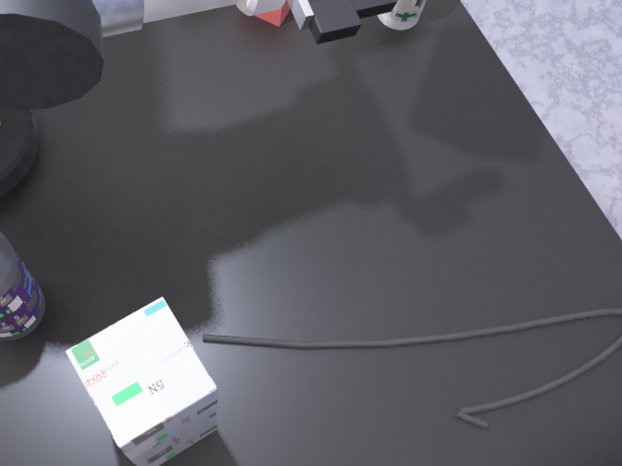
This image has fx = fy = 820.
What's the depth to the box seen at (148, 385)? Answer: Approximately 0.521 meters.
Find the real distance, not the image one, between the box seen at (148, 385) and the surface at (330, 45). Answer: Best guess: 0.470 meters.
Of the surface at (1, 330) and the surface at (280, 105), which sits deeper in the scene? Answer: It would be the surface at (280, 105).
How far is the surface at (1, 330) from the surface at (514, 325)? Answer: 0.458 meters
